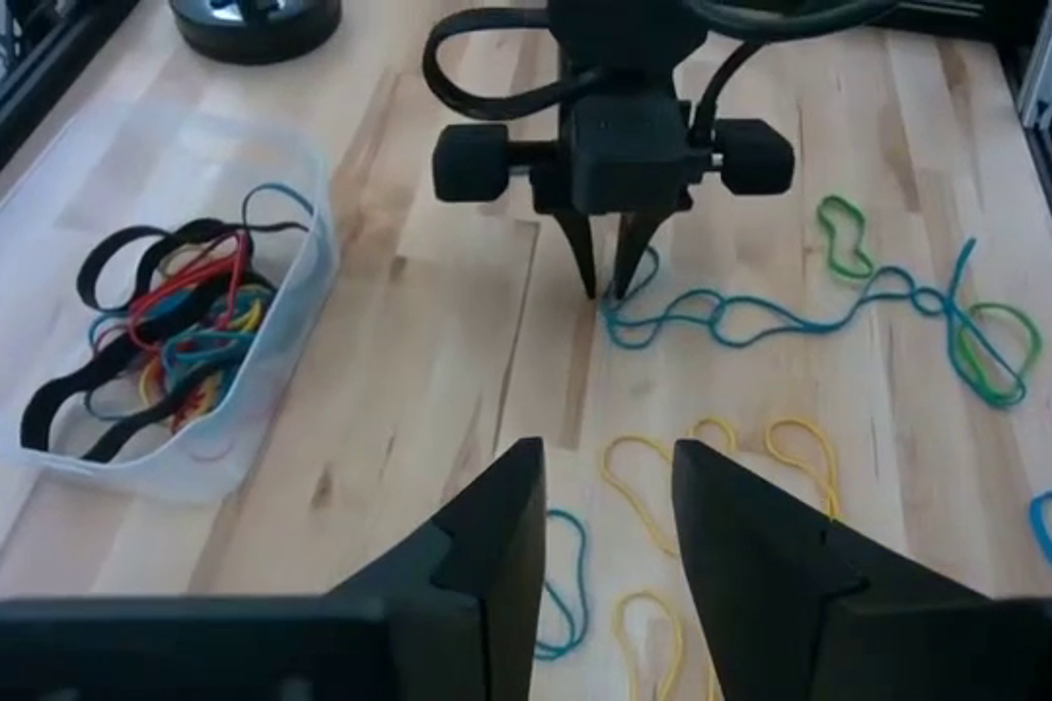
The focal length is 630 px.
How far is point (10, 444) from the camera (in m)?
0.33
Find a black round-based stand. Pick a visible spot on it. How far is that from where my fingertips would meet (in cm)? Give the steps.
Where the fingertips would meet: at (613, 466), depth ≈ 11.0 cm
Black round-based stand: at (252, 32), depth ≈ 46.6 cm
Forward = object depth − fingertip depth = 46.6 − 11.0 = 35.6 cm
Right of the fingertips ≈ -23.6 cm
Down from the fingertips ≈ -26.1 cm
Total distance = √(forward² + right² + down²) = √(35.6² + (-23.6)² + (-26.1)²) = 50.1 cm
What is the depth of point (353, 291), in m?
0.38
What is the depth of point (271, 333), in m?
0.32
